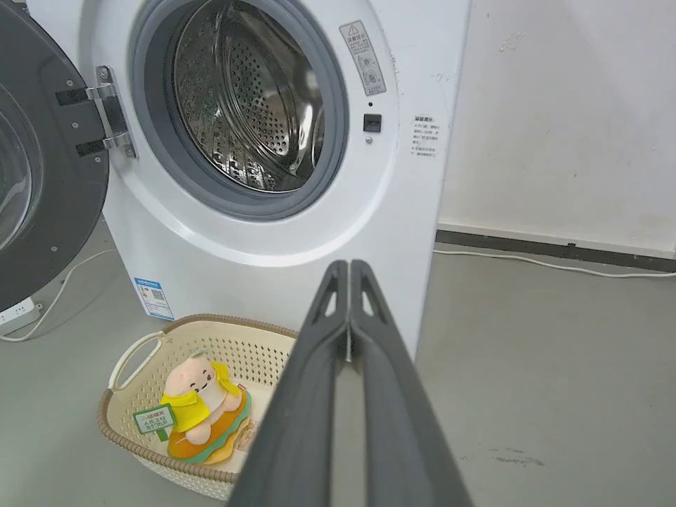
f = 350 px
Question: Identify whichever of the point at (585, 118) and the point at (79, 71) lies farther from the camera.
Answer: The point at (585, 118)

Question: Looking at this photo, what's the depth of the point at (146, 124)? Roughly is fine.
Answer: 0.54 metres

Question: What is the Euclidean distance between the point at (79, 71) and the point at (70, 473)? Roughly is fine.
Answer: 0.63 metres

